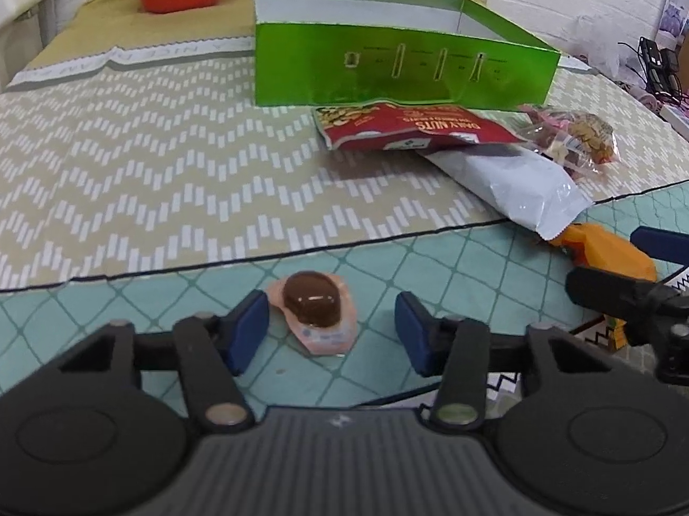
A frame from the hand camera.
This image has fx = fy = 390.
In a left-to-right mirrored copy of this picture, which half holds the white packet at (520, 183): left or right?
left

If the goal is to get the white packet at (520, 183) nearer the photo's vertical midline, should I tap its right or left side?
right

